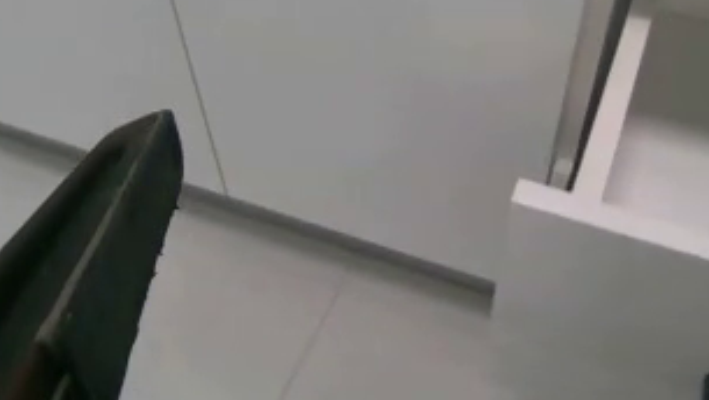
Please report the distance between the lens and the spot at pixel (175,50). 76.3 cm
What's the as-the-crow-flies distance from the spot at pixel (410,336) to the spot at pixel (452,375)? 6.8 cm
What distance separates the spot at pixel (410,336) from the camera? 90.0 cm
